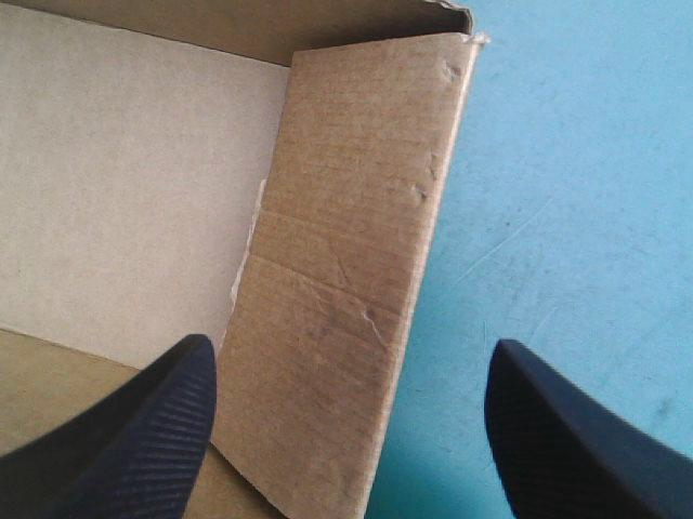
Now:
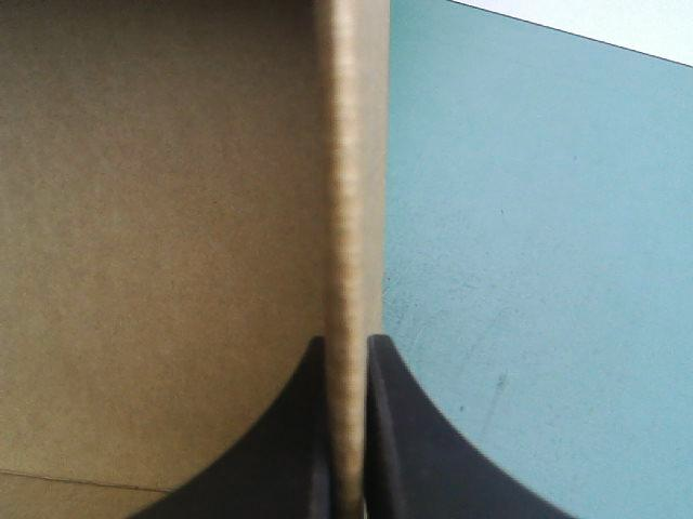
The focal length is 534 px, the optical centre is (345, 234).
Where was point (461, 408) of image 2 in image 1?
hidden
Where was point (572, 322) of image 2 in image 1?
out of view
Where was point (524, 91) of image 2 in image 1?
out of view
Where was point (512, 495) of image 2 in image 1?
on the gripper
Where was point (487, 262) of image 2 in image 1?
[679, 211]
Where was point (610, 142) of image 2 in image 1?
out of view
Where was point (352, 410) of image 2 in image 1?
moved
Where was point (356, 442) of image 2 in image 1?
moved
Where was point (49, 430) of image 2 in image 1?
out of view
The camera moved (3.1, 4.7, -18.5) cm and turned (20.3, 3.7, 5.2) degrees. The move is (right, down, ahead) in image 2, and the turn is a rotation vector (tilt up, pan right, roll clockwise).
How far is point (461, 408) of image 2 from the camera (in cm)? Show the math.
Match in image 1: hidden, so can't triangulate
Depth by eye ≈ 41.2 cm
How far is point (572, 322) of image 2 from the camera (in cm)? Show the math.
Match in image 1: out of view, so can't triangulate
Depth by eye ≈ 43.5 cm
